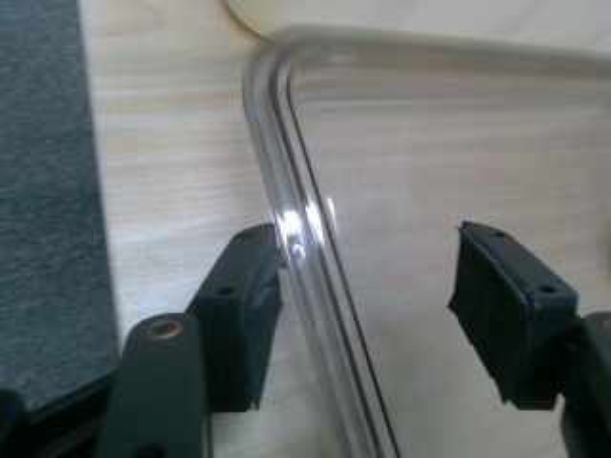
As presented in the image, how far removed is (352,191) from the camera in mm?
129

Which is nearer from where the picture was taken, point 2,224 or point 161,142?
point 161,142

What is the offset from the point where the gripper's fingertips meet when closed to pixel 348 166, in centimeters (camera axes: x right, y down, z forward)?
(-0.3, -2.6, 2.1)

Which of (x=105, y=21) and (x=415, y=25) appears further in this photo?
(x=415, y=25)

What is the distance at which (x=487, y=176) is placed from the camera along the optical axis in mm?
151

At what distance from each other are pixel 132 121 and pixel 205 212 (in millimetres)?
33

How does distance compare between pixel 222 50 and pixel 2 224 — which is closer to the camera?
pixel 222 50

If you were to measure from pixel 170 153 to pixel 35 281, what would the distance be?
2.279 ft

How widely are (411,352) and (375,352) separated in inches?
0.88

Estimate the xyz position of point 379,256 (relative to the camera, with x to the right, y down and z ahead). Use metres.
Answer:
(0.022, 0.008, 0.123)

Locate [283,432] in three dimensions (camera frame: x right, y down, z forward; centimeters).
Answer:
(-0.5, 4.6, 9.4)

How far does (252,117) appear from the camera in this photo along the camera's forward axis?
11.2 centimetres

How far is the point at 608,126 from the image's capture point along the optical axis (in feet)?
0.644

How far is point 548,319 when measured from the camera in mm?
64

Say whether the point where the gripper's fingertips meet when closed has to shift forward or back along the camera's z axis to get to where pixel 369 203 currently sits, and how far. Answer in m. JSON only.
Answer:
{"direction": "forward", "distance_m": 0.018}

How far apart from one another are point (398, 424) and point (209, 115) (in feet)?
0.319

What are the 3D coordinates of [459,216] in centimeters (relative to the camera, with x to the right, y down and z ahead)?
(5.0, -0.4, 13.2)

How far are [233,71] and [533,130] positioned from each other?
0.129 m

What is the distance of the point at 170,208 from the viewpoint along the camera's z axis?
10.8cm

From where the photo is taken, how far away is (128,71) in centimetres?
12.1

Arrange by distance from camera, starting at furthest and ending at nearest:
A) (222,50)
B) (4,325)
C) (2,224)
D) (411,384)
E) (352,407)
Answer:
(2,224) > (4,325) > (222,50) > (411,384) > (352,407)

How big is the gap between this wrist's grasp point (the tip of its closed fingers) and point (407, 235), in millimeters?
23

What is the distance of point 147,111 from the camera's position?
118mm

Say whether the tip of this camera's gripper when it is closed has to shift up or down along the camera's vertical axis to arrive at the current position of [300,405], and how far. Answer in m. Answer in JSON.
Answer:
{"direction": "down", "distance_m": 0.031}

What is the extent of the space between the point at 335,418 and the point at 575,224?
131mm

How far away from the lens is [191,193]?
0.366ft

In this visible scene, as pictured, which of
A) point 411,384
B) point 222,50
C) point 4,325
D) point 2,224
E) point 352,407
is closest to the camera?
point 352,407
